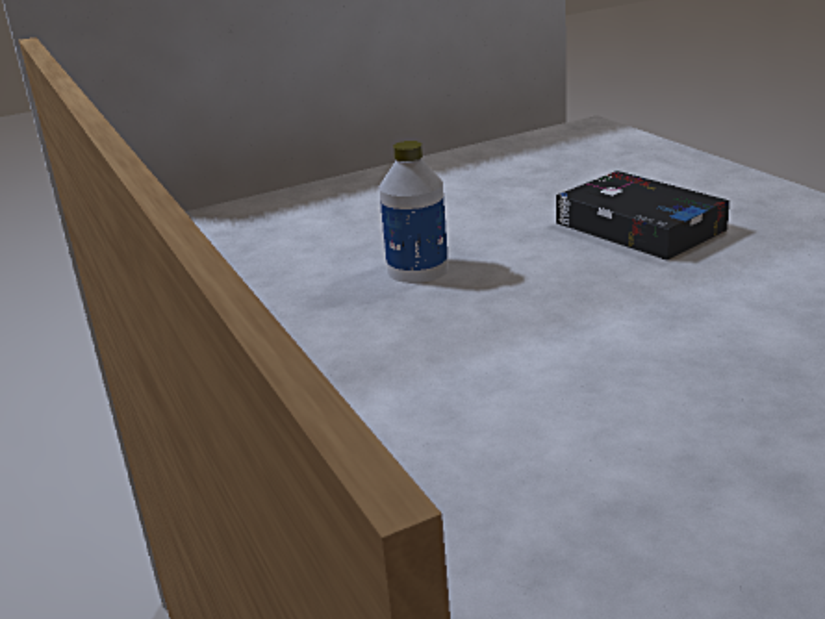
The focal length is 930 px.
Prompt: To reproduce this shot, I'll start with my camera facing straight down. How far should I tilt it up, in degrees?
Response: 63°.

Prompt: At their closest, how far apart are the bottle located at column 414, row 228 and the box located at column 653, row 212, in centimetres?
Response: 16.3 centimeters.

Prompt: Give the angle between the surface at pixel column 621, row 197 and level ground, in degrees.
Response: 0°.

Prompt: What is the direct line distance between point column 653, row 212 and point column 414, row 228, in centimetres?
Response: 27.3 centimeters.

